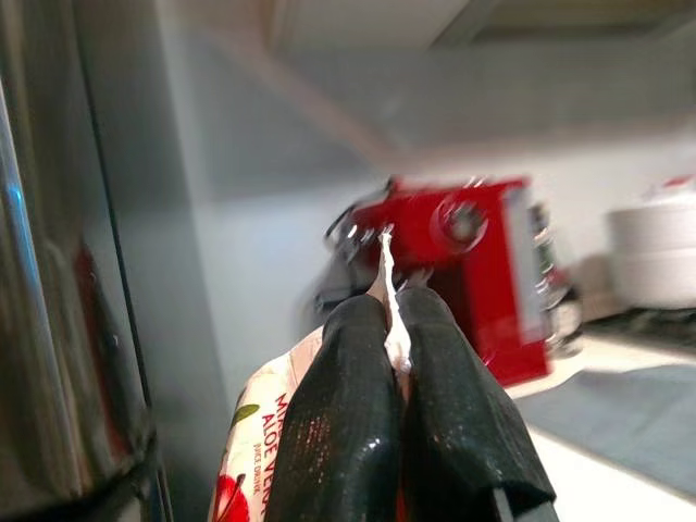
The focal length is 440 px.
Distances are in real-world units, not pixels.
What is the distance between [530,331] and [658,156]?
61.3cm

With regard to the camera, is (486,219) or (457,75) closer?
(486,219)

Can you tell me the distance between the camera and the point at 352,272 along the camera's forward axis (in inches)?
24.96

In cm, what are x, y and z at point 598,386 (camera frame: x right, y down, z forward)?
(28.8, 14.7, 51.8)

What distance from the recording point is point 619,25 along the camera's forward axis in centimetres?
84.7

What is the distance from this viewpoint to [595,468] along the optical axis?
0.372 m

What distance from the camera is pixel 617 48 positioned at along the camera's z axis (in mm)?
916

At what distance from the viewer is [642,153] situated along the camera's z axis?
92.9 centimetres

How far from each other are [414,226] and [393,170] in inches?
11.71

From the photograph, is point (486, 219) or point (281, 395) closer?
point (281, 395)

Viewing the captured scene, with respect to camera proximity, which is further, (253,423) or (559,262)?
(559,262)

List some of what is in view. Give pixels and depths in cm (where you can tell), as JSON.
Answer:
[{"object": "pouch", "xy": [256, 435], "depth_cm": 10.4}, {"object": "dark shiny fridge wall", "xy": [56, 272]}]

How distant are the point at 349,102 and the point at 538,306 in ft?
1.592

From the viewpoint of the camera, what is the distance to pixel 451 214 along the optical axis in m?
0.565

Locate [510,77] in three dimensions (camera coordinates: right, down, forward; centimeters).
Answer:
(30.6, -36.0, 86.1)

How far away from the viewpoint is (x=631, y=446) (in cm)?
39.0

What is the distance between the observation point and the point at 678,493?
0.324m

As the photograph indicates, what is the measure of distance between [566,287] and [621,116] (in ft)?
1.422
